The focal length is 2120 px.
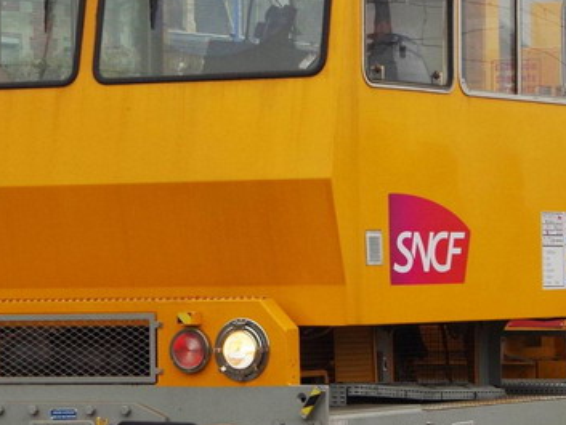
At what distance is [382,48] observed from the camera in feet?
31.1

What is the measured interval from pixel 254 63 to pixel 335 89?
432 mm

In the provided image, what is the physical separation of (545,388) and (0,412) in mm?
2907

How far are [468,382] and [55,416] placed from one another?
7.25 feet

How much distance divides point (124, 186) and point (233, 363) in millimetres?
944

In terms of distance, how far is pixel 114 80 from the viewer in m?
9.66

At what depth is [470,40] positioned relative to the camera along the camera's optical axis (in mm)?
9986

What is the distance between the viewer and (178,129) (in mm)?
9469

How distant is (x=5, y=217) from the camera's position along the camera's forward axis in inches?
386

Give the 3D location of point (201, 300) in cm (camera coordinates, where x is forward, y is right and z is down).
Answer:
(953, -37, 39)

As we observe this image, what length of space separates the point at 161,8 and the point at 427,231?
1.58 m

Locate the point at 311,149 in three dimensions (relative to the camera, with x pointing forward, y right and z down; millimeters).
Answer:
(9173, 125, -270)

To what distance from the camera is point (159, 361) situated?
9539 millimetres

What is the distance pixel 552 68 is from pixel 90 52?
2415 millimetres

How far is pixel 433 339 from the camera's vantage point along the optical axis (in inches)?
417

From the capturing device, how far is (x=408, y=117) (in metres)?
9.59

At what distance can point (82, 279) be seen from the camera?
32.2 feet

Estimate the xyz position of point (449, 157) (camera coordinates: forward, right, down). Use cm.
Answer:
(986, 78, -25)
